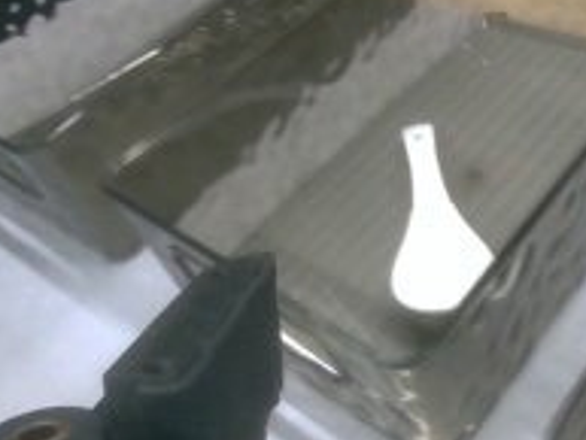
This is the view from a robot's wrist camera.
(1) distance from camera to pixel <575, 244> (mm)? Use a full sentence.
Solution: Looking through the camera, pixel <575, 244> is about 229 mm away.
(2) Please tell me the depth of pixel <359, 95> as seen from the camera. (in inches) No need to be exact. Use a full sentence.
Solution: From the lens, pixel <359, 95> is about 14 in away.
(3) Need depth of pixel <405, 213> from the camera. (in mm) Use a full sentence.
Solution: The camera sees pixel <405, 213> at a depth of 310 mm.
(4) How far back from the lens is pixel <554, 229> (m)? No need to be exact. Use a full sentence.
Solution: Pixel <554, 229> appears at a camera distance of 0.21 m.
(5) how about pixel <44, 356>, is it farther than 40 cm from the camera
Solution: No.
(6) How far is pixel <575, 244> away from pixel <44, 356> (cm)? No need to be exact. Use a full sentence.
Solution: A string stretched from pixel <575, 244> to pixel <44, 356> would measure 24 cm.
